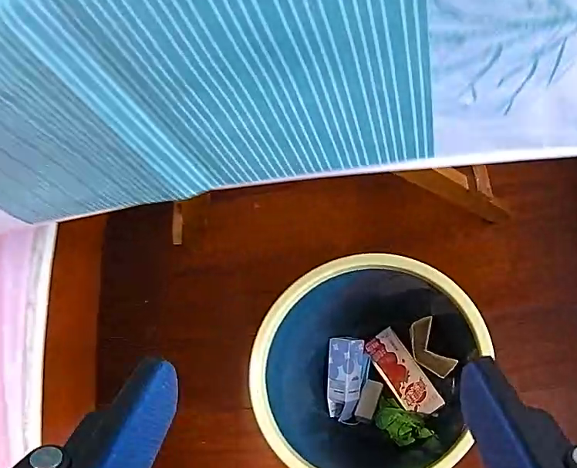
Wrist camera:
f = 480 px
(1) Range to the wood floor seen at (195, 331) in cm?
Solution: 77.9
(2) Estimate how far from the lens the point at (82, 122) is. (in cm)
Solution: 16.1
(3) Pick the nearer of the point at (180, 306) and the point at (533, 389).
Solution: point at (533, 389)
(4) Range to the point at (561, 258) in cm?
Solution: 63.6
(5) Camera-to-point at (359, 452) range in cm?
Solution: 56.0
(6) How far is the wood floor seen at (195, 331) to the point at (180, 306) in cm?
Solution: 5.2
